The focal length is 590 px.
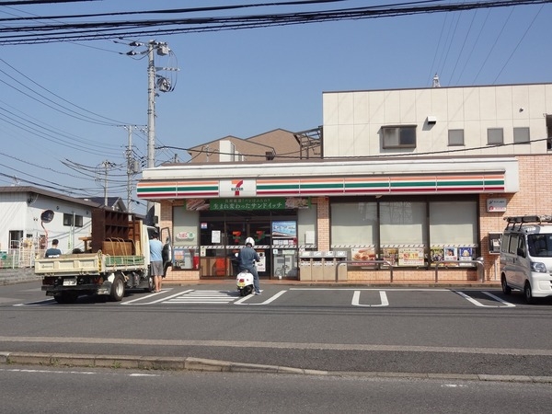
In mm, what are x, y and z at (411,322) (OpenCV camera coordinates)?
(2699, 2296, 11797)

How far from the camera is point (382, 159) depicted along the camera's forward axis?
23672 millimetres

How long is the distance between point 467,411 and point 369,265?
648 inches

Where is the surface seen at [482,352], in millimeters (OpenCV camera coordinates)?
(3006, 2122, 8633)

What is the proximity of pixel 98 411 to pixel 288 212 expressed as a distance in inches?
684

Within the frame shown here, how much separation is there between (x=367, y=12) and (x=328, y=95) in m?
16.8

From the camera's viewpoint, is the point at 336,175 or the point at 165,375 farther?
the point at 336,175

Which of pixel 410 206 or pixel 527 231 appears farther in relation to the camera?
pixel 410 206

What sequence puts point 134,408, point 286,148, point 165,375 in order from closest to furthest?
point 134,408 < point 165,375 < point 286,148

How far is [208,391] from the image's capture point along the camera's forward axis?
7090 mm

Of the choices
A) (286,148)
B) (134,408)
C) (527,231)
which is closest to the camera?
(134,408)

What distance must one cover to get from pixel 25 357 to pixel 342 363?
15.2 ft

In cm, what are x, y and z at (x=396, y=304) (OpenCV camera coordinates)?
(310, 251, 1534)

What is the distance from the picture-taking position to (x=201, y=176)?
2323 cm

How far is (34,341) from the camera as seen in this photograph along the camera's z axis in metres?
9.87

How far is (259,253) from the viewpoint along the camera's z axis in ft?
76.7

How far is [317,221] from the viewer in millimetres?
23000

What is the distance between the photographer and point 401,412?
20.3 ft

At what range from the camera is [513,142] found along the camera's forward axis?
2794 centimetres

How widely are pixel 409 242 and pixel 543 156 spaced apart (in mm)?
5925

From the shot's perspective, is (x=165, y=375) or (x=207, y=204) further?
(x=207, y=204)

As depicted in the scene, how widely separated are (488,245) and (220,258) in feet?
33.8

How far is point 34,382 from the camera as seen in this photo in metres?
7.54
